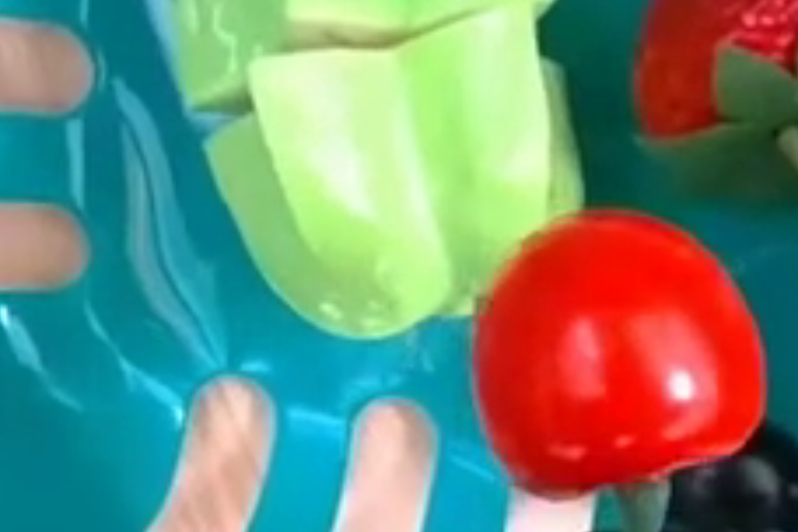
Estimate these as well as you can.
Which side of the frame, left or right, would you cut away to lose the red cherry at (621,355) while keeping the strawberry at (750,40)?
Left
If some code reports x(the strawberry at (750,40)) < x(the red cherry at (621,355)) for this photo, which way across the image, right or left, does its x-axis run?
Left
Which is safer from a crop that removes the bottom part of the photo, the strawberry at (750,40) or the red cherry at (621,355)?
The strawberry
